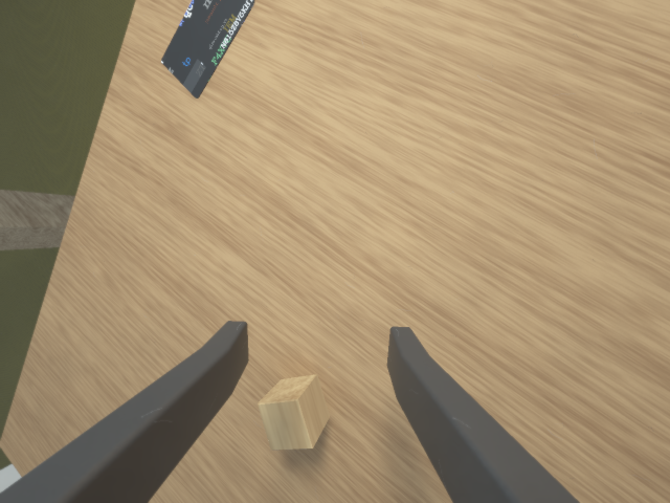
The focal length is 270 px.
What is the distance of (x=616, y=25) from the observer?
139 millimetres

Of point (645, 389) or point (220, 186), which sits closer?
point (645, 389)

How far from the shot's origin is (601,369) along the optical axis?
0.502 ft

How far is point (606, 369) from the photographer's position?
15.2 centimetres

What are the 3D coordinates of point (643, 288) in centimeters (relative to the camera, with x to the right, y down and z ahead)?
(16.2, 2.0, 14.4)

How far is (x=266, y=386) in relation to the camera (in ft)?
0.754

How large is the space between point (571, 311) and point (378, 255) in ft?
0.374

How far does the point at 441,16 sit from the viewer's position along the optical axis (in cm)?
16.5

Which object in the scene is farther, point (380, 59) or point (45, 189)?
point (45, 189)

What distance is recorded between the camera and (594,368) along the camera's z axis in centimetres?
15.4

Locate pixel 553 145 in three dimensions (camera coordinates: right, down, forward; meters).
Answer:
(0.121, -0.059, 0.152)

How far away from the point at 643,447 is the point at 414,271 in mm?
153

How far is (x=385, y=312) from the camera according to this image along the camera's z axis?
191 mm

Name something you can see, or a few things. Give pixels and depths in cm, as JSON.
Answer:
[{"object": "cube", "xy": [294, 413], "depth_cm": 18.3}, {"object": "card", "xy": [204, 40], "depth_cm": 22.1}]

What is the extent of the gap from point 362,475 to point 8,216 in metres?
1.458

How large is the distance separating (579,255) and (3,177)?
9.313 ft

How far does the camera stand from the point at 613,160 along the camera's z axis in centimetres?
14.4

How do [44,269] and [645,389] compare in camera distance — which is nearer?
[645,389]
